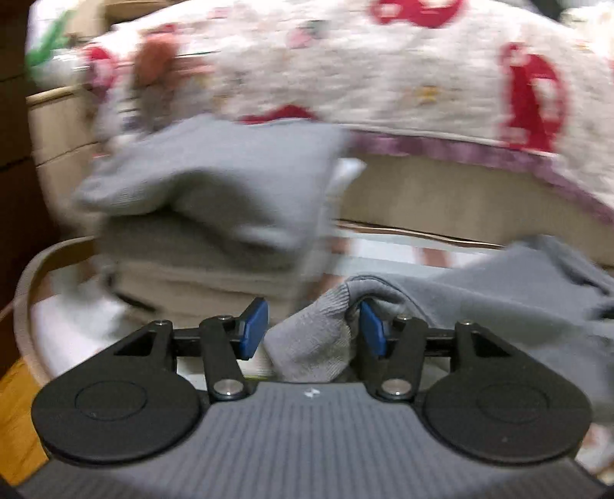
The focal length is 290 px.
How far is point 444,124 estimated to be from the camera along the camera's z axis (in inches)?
19.60

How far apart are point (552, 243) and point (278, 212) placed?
2.192 feet

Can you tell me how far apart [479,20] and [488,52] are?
0.080 metres

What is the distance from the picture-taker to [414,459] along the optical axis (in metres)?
0.038

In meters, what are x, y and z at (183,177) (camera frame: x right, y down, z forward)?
(-0.105, -0.050, 0.216)

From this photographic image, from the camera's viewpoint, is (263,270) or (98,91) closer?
(263,270)

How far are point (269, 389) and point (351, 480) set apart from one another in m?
0.031

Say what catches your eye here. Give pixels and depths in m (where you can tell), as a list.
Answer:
- grey garment (480, 291)
- white quilt (384, 76): 0.488 m
- beige panel (441, 196): 0.582 m

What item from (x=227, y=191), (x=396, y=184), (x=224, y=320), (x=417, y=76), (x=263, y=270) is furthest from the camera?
(x=396, y=184)

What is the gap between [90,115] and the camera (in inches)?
20.63

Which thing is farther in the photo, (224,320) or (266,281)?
(266,281)

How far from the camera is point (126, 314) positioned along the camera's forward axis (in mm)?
376

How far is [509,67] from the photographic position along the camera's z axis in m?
0.398

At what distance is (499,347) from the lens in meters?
0.073

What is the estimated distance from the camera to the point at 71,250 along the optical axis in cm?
36.3

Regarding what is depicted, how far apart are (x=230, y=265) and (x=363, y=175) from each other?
1.421 ft

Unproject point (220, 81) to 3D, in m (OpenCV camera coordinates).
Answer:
(-0.213, -0.366, 0.576)

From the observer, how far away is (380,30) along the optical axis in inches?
18.00
